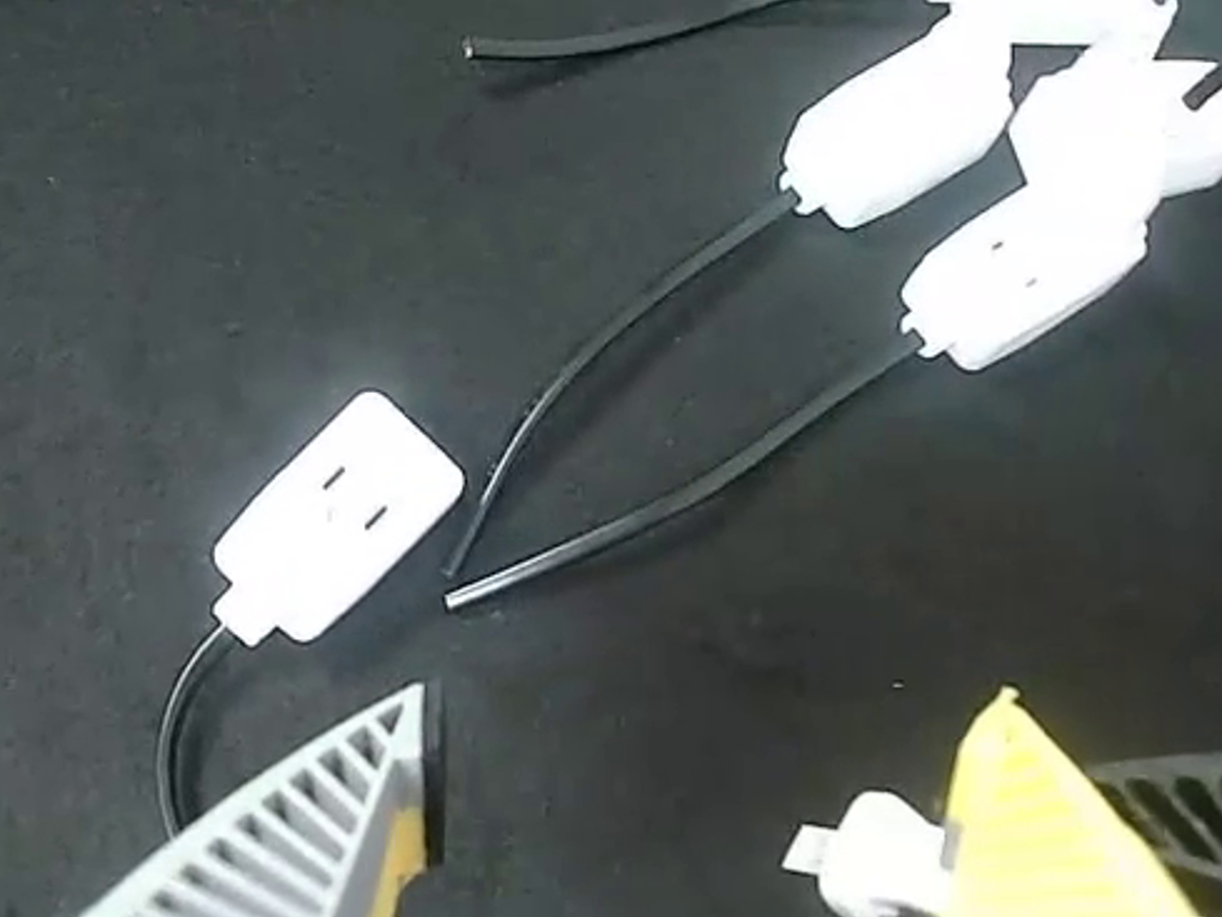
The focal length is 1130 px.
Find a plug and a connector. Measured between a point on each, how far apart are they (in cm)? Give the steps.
Plug: pixel (371, 485), depth ~ 23.3 cm
Connector: pixel (928, 111), depth ~ 27.1 cm
Offset in the image plane ~ 15.7 cm
Depth offset = 27.1 - 23.3 = 3.8 cm
Total distance = sqrt(offset in the image plane**2 + depth offset**2) = sqrt(15.7**2 + 3.8**2) = 16.2 cm
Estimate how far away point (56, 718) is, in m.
0.24
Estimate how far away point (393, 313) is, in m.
0.27
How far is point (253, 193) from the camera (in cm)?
28.0
